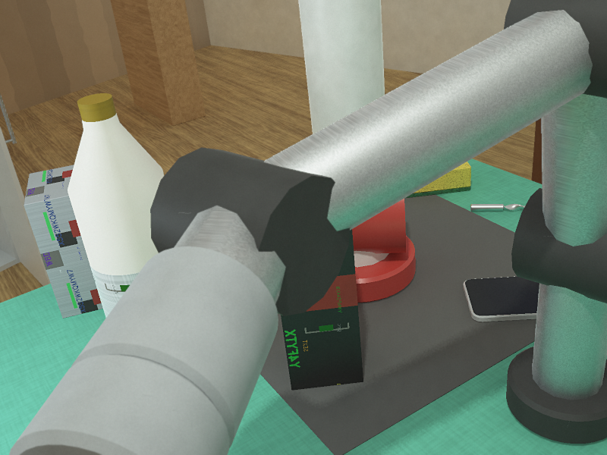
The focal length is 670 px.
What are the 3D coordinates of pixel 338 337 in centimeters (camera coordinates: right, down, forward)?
(3.4, 10.8, 65.5)

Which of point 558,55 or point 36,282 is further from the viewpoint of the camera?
point 36,282

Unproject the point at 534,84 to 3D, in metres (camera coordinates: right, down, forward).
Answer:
(0.137, -0.085, 0.396)

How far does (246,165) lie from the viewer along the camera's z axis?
1.213ft

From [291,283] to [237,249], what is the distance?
48 millimetres

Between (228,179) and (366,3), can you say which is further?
(366,3)

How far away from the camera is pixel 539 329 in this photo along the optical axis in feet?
1.925

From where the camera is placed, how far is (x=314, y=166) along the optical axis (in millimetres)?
369

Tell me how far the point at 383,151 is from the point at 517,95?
91mm

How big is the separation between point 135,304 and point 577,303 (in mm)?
395

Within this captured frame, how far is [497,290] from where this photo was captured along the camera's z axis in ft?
2.581

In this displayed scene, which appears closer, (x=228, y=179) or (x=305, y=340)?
(x=228, y=179)

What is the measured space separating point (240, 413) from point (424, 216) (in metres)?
0.733

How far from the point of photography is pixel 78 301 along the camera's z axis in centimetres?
83.7

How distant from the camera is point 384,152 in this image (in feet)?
1.228

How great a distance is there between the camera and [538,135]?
2.044 metres

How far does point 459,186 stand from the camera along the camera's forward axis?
1.026 metres

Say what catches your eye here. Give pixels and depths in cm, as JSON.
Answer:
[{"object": "box", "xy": [61, 241], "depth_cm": 79.5}]
